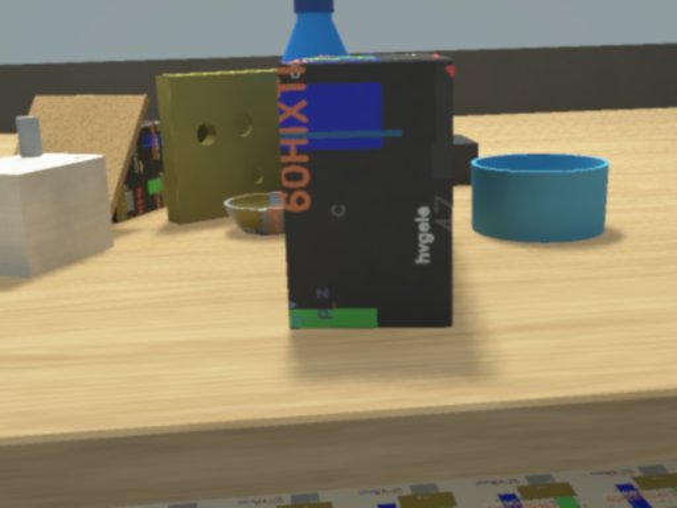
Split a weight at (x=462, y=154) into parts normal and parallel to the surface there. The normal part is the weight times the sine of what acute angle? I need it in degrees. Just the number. 0
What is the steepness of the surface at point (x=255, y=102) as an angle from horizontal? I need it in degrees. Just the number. 90
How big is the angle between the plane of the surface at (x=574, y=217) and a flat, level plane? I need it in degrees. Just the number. 89
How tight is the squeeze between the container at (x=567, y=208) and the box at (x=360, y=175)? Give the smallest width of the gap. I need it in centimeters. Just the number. 3
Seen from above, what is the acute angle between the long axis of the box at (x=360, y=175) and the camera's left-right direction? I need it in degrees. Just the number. 87
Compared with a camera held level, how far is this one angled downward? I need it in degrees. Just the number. 14
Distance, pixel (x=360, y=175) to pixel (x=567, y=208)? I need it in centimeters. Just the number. 21
